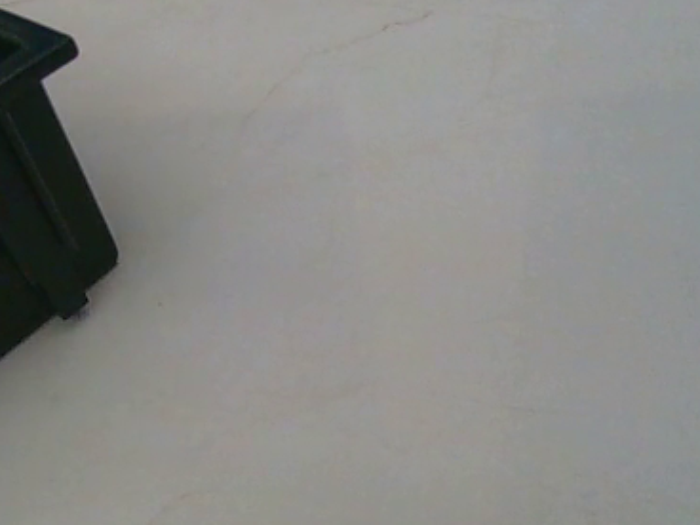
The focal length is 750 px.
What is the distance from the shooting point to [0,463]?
0.192 metres

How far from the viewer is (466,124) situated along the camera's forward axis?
27.5 centimetres

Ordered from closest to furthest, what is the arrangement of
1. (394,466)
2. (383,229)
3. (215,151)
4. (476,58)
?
1. (394,466)
2. (383,229)
3. (215,151)
4. (476,58)

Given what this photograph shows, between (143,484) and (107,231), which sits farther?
(107,231)

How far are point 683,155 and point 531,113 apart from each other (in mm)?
51

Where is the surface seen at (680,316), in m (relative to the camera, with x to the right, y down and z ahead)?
(0.087, 0.015, 0.207)

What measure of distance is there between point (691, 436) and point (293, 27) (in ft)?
0.772

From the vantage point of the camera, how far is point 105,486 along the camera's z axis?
0.606ft

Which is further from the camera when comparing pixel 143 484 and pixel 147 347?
pixel 147 347

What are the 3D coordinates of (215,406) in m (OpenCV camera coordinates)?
(-0.037, 0.039, 0.200)

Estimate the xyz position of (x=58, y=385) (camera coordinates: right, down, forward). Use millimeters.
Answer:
(-85, 36, 209)

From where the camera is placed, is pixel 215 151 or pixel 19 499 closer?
pixel 19 499

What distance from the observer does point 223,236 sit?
24.7 cm

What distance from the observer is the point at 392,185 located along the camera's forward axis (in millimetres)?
256

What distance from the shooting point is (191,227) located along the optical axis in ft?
0.827

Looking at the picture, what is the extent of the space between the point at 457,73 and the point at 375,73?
1.23 inches

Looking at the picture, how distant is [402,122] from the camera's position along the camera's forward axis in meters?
0.280

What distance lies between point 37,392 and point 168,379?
0.040 m

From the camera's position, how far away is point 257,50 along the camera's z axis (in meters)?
0.326

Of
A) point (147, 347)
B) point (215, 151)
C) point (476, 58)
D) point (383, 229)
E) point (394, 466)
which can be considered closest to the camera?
point (394, 466)

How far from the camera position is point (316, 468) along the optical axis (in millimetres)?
184

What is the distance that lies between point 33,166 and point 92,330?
5.6 cm

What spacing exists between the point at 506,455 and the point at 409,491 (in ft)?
0.083
